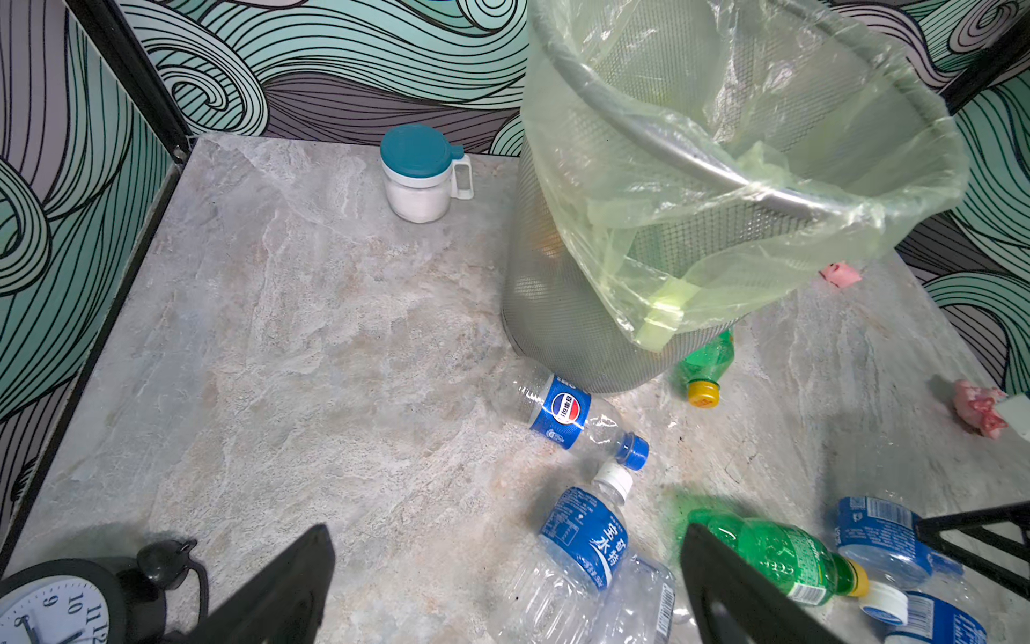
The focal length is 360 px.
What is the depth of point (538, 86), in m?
0.196
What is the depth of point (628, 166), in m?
0.168
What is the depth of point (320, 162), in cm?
50.7
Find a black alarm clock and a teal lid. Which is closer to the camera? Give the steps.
Black alarm clock: at (123, 609), depth ≈ 23.8 cm
Teal lid: at (416, 151), depth ≈ 43.0 cm
Depths: 23.8 < 43.0
Closer to the camera: black alarm clock
